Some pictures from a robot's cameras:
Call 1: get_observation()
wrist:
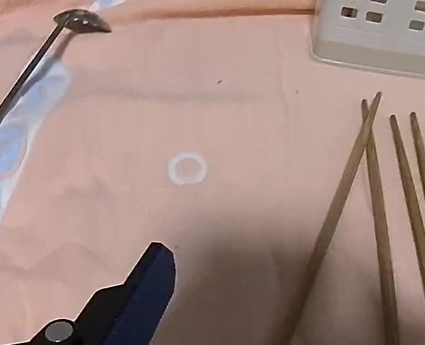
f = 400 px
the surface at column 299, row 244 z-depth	0.22 m.
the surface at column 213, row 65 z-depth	0.34 m.
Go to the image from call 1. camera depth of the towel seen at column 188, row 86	0.32 m.
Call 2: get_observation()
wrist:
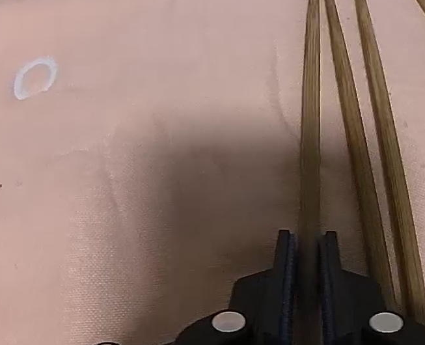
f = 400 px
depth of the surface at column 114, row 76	0.17 m.
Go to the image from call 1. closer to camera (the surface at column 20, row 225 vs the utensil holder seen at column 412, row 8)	The surface at column 20, row 225.
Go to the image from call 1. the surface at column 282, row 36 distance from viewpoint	0.37 m.
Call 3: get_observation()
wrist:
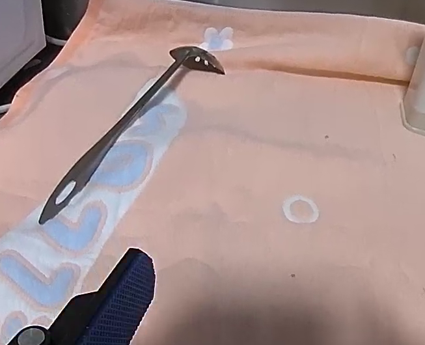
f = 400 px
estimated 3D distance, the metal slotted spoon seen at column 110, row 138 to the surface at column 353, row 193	0.20 m.
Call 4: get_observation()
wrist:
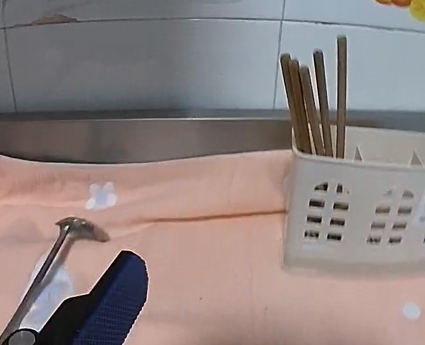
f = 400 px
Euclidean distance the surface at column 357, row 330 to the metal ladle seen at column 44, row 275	0.31 m.
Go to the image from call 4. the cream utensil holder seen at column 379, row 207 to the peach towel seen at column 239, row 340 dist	0.18 m.
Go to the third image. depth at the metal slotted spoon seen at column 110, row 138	0.32 m.
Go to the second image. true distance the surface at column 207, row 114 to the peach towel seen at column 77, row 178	0.06 m.
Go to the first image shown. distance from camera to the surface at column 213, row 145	0.27 m.
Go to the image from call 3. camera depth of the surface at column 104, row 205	0.27 m.
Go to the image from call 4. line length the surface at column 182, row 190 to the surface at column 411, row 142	0.26 m.
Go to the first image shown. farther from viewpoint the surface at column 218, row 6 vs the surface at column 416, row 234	The surface at column 218, row 6.
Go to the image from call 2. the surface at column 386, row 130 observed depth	0.15 m.
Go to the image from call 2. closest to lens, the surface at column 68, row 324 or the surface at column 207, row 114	The surface at column 68, row 324.
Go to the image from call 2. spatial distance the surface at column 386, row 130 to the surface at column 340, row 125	0.02 m.
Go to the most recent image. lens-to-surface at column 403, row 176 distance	0.32 m.
